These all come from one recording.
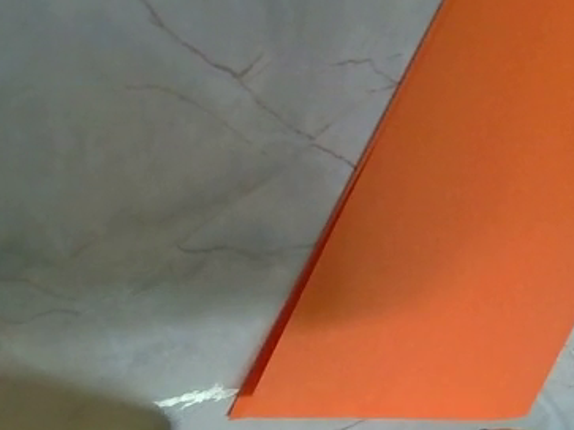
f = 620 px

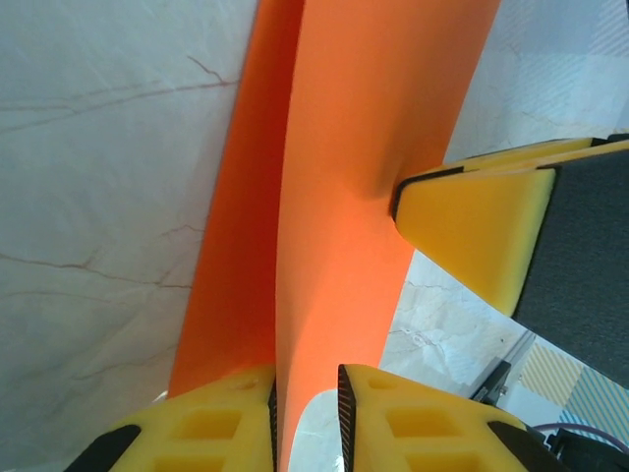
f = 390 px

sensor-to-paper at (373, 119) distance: 4.1 inches
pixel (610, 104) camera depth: 15.2 inches
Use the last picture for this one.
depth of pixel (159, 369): 3.2 inches
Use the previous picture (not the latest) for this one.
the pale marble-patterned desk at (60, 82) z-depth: 2.3 inches
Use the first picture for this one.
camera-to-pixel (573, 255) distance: 5.7 inches
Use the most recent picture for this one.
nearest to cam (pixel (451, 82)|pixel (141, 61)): Pixel (141, 61)
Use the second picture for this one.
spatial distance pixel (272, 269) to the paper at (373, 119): 1.9 inches
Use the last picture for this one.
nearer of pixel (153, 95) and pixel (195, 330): Pixel (153, 95)
